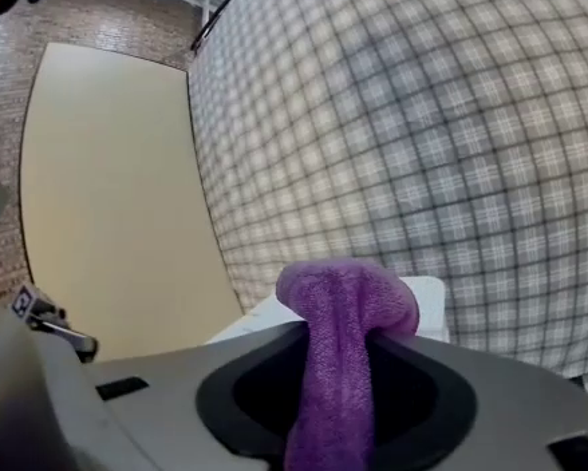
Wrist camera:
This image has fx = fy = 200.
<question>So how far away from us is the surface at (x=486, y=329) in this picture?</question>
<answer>Depth: 0.324 m.</answer>
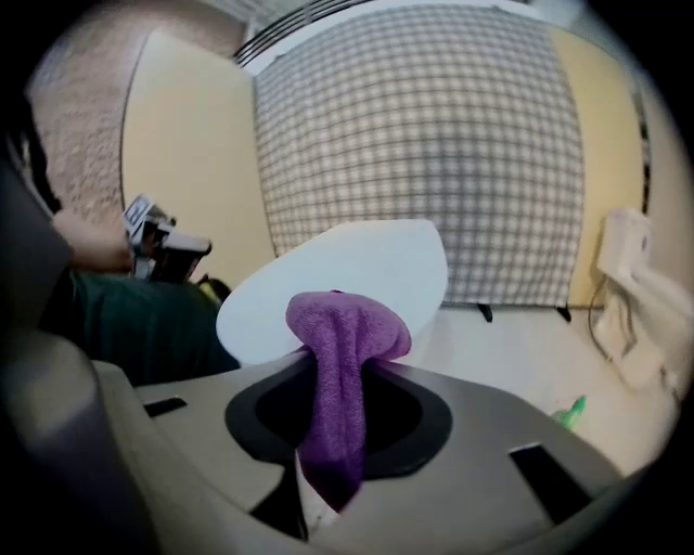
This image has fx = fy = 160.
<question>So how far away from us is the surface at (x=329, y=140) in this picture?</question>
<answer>Depth: 0.725 m.</answer>
